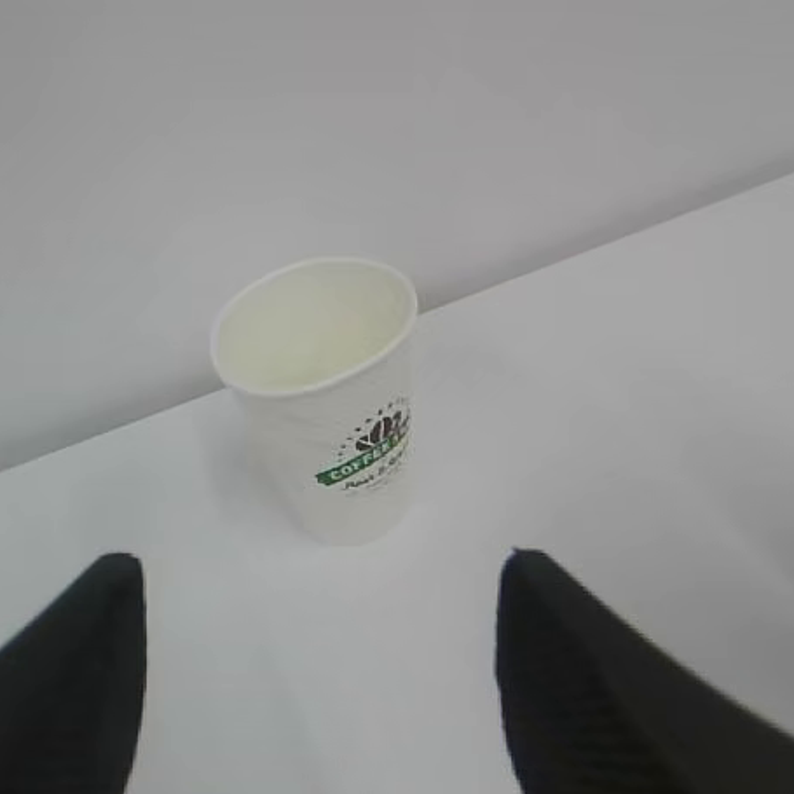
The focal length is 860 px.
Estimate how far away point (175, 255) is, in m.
0.465
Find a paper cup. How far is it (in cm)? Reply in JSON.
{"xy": [321, 400], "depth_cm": 32.4}
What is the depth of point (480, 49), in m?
0.447
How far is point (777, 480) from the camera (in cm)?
39.0
